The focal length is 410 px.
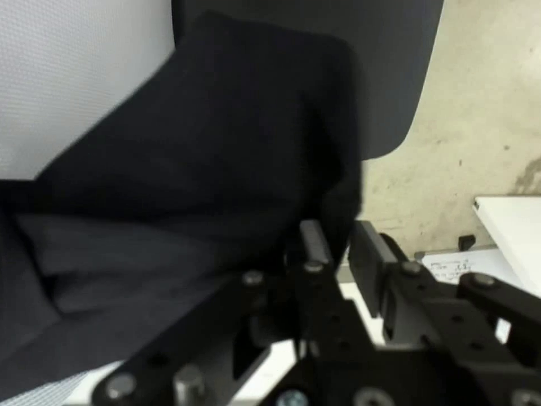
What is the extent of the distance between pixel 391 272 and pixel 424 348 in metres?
0.033

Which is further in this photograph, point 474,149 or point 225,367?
point 474,149

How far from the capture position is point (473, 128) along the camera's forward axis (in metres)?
1.417

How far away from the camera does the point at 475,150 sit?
1463 mm

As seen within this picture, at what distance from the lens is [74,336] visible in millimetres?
175

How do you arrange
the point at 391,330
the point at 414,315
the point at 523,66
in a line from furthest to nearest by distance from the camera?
the point at 523,66 → the point at 391,330 → the point at 414,315

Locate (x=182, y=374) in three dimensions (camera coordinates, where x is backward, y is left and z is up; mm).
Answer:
(-87, 19, -36)

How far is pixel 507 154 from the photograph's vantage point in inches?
58.09

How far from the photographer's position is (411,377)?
8.9 centimetres

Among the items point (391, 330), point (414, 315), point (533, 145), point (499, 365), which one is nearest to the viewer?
point (499, 365)

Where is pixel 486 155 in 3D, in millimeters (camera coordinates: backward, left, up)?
(-1475, -755, 165)

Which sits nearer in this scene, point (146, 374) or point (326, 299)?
point (146, 374)

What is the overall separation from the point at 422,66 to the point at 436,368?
0.788 meters

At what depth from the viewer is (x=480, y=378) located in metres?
0.078

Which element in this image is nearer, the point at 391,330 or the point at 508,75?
the point at 391,330

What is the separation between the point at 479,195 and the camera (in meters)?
1.571

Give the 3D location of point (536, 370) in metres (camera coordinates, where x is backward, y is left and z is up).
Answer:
(-0.107, -0.067, -0.042)

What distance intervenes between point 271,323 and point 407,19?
0.738 meters

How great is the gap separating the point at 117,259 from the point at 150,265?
14mm

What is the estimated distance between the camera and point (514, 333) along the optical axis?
11.0cm

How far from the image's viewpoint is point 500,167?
4.946ft

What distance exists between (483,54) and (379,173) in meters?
0.490

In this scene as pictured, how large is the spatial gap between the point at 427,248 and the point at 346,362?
1.765 m
